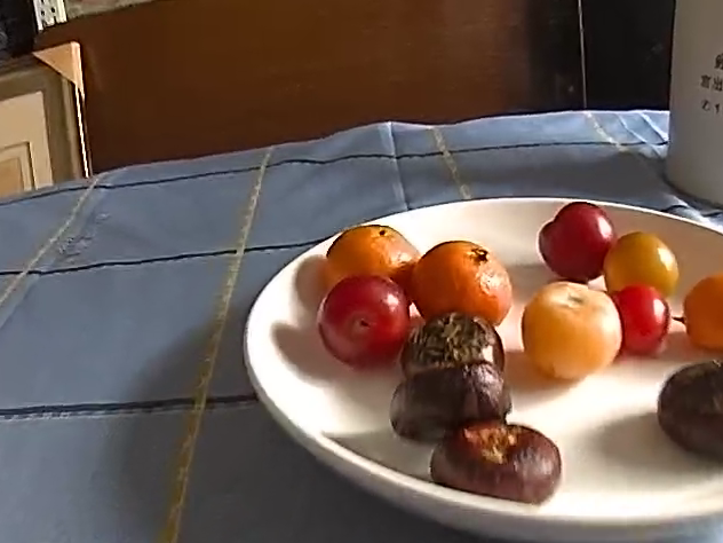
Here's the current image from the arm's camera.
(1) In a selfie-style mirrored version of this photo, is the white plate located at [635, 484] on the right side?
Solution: no
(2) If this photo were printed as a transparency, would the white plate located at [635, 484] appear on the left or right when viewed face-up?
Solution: right
